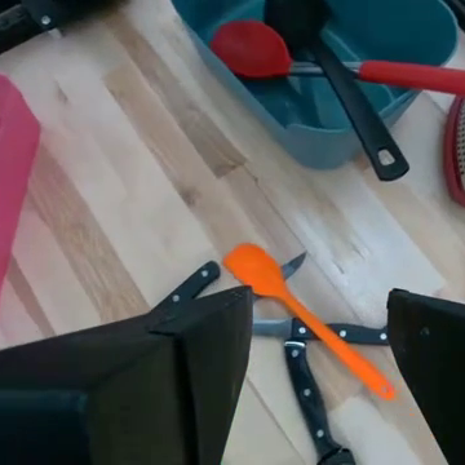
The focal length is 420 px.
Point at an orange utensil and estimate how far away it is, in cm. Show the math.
Pixel: (257, 269)
Edges: (233, 248), (385, 399)
Span in the image = √((385 − 233)² + (399 − 248)²) = 214 px
True span ≈ 20.6 cm
Distance = focal length × true span / span in the image = 420 × 20.6 / 214 = 40.4 cm
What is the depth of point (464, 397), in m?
0.077
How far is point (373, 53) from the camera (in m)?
0.484
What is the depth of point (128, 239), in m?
0.442
